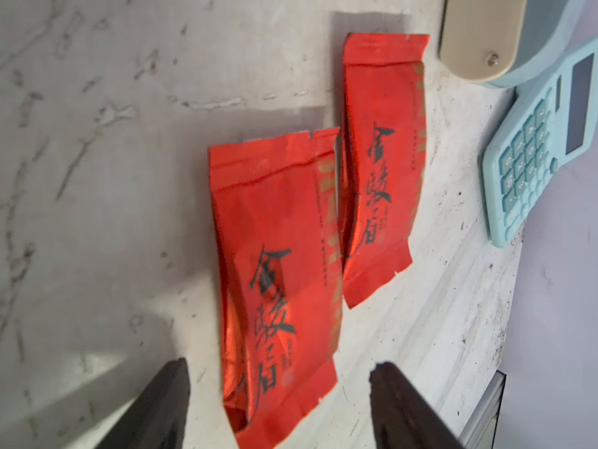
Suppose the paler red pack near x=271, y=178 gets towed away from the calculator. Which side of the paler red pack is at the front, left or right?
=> Left.
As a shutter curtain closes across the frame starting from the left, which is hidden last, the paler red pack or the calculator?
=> The calculator.
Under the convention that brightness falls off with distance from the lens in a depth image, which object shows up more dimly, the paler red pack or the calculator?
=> The calculator.
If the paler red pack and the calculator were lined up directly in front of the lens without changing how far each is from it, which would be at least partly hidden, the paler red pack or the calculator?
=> The calculator.
